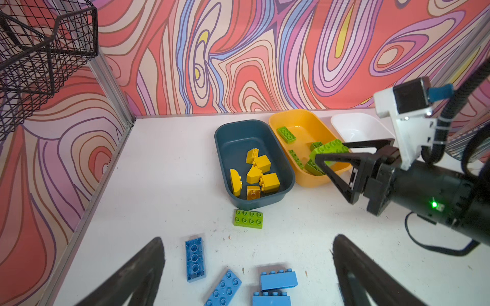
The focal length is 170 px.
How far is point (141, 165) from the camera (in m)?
0.481
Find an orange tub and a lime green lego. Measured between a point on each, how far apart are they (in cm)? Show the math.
Orange tub: pixel (302, 121), depth ≈ 59.0 cm
Lime green lego: pixel (249, 219), depth ≈ 38.4 cm
Difference across the image ≈ 30.1 cm
Depth difference = 59.0 - 38.4 = 20.6 cm
Distance = √(difference across the image² + depth difference²) = √(30.1² + 20.6²) = 36.5 cm
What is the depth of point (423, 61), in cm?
63.5
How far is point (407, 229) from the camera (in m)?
0.394
